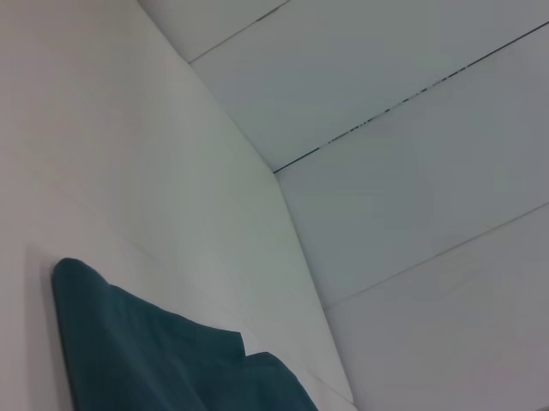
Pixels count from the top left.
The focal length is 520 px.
camera to pixel (271,176) distance pls
In millimetres, please. Leave out the unit. Answer: 1222
camera to pixel (65,84) distance pls
In millimetres, please. Leave out the unit. Answer: 485
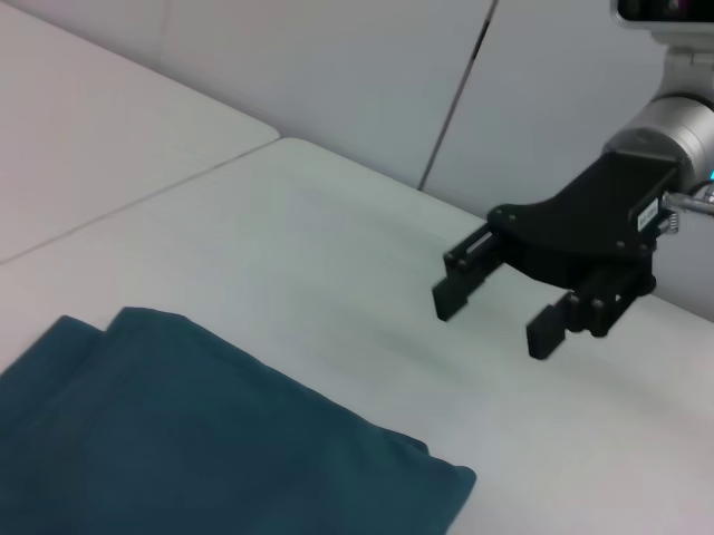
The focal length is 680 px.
camera to pixel (500,448) distance pls
In millimetres, please. Leave out the unit. Answer: 455
camera to pixel (575,344) distance pls
In millimetres, please. Leave out the unit. Answer: 610
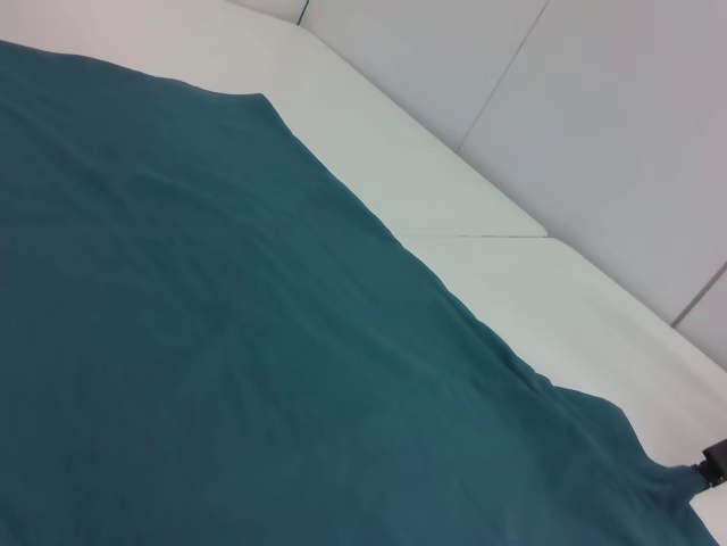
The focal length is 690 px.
camera to pixel (607,303) distance pls
In millimetres, please. Leave out the unit. Answer: 785
camera to pixel (684,234) distance pls
In millimetres, please. Leave out the unit. Answer: 819
